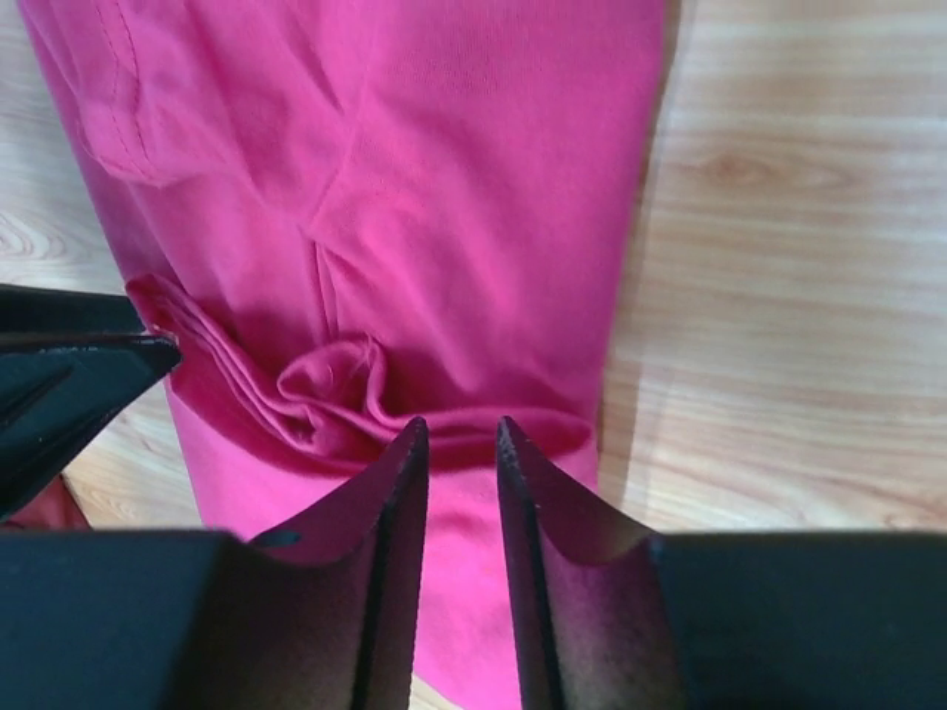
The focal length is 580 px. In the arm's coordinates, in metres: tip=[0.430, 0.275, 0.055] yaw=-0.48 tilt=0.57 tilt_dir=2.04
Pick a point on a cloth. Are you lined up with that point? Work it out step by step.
Cloth: at (363, 200)
Spot straight below the gripper: (497, 389)
Offset right in the picture ≈ -0.036 m
Offset up in the picture ≈ 0.052 m
Picture right, in the arm's axes = (cos(yaw), sin(yaw)) = (cos(-0.48), sin(-0.48)) = (0.887, -0.462)
Picture up, in the arm's axes = (-sin(yaw), cos(yaw)) = (0.462, 0.887)
Move = offset right × picture right + offset up × picture up = -0.036 × (0.887, -0.462) + 0.052 × (0.462, 0.887) = (-0.008, 0.063) m
New position = tip + move = (0.430, 0.275) + (-0.008, 0.063) = (0.422, 0.338) m
Distance to move = √((-0.008)² + 0.063²) = 0.064 m
Lined up (within 0.02 m)? 0.064 ≥ 0.02, so no
